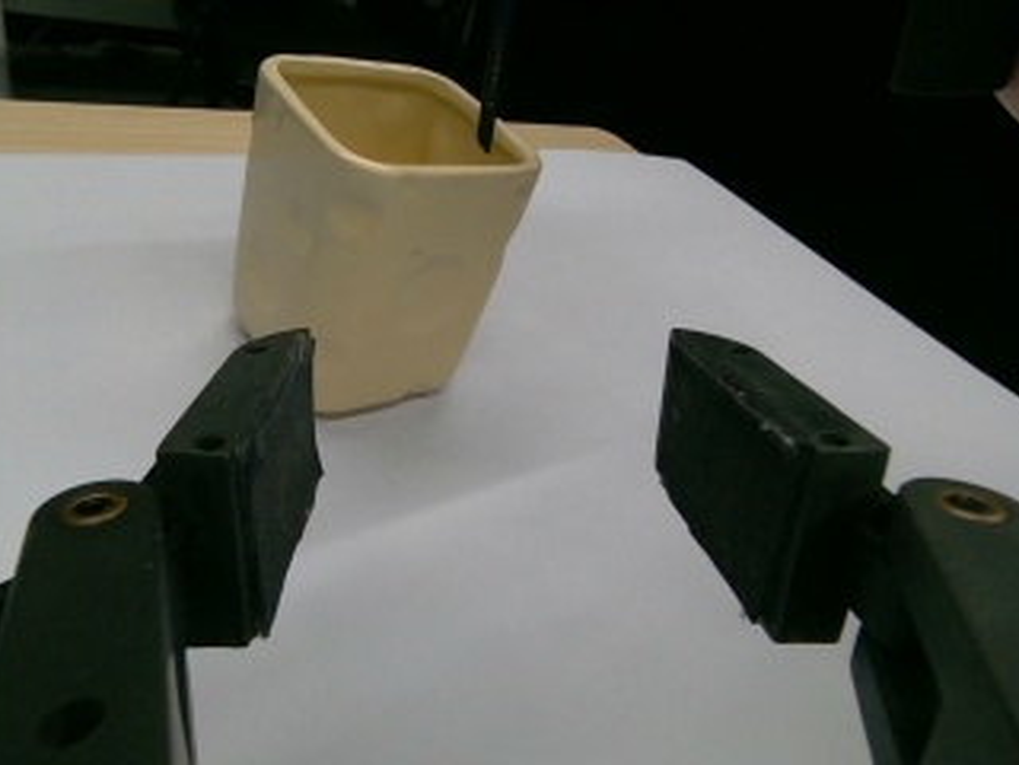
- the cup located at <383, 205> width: 10.0 cm
